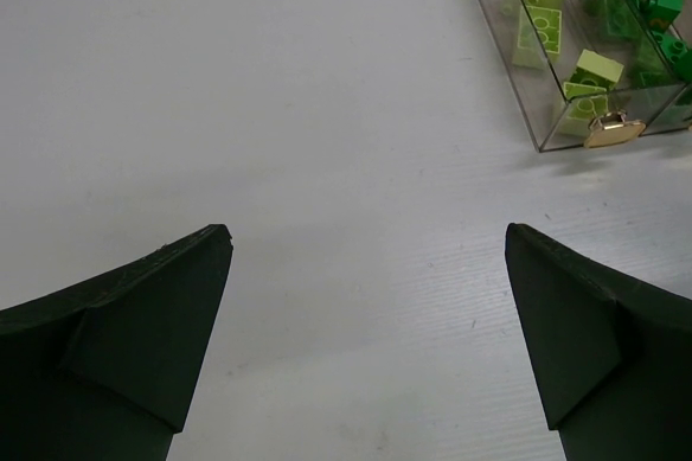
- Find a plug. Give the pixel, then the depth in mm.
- Not in this picture.
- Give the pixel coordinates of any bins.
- [497, 23]
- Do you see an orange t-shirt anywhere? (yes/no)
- No.
